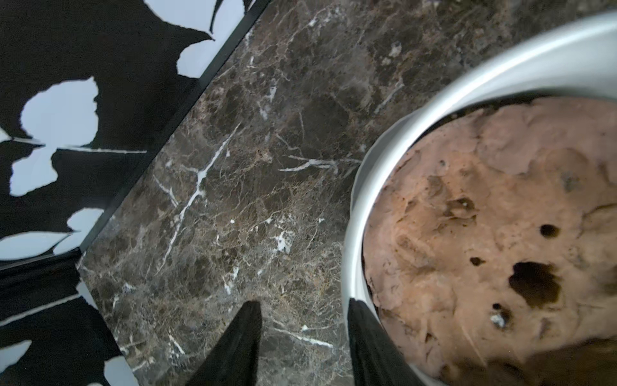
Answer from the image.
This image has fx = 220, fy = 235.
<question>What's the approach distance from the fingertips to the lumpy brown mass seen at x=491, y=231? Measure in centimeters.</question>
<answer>4.1 centimeters.</answer>
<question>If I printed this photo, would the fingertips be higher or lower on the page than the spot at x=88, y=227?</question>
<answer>Lower.</answer>
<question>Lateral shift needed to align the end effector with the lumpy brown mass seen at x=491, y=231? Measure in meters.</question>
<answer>Right by 0.111 meters.</answer>
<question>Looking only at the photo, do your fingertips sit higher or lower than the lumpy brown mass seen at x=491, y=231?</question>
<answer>Lower.</answer>
